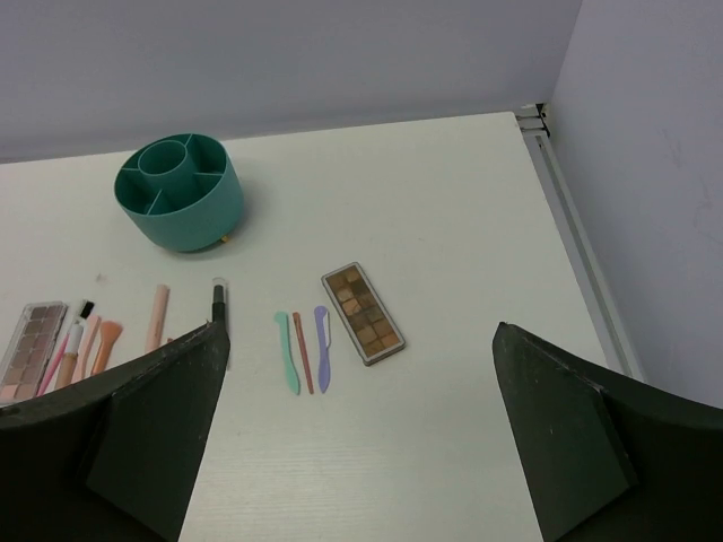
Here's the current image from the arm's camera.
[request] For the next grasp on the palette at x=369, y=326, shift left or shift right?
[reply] right
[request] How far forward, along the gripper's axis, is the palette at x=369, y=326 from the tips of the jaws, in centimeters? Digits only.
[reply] 20.8
